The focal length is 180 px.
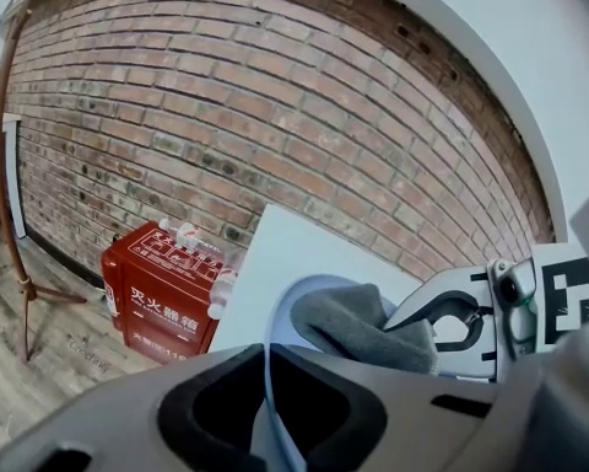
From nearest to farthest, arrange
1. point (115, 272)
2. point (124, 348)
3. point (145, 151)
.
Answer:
point (115, 272)
point (145, 151)
point (124, 348)

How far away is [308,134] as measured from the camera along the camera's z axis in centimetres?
45.4

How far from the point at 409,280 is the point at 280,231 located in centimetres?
49.4

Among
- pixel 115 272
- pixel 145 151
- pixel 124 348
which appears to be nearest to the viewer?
pixel 115 272

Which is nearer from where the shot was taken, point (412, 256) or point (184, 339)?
point (184, 339)

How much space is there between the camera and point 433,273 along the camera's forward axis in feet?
2.10

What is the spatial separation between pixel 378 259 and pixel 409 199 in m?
0.21

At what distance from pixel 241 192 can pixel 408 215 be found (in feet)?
1.66

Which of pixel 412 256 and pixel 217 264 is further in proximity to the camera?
pixel 412 256

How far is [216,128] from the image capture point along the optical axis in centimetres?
43.1

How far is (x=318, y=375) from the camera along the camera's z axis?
6.6 centimetres

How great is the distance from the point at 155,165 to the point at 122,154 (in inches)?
5.62

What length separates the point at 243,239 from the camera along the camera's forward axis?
55.3 cm

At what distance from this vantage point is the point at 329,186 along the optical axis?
50.7 cm

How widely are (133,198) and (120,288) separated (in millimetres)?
302

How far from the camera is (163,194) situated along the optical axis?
483 mm

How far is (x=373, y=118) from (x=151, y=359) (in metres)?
1.16

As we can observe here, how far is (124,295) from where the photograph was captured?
1.306 feet

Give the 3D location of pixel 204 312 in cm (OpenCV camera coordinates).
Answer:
(-21.2, 18.3, 38.2)

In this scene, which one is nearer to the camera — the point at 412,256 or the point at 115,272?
the point at 115,272

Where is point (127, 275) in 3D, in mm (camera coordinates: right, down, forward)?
(-441, 99, 363)

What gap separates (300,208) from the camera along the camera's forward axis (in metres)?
0.53

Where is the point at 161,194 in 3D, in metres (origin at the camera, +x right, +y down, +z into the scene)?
(-0.408, -0.138, 0.483)
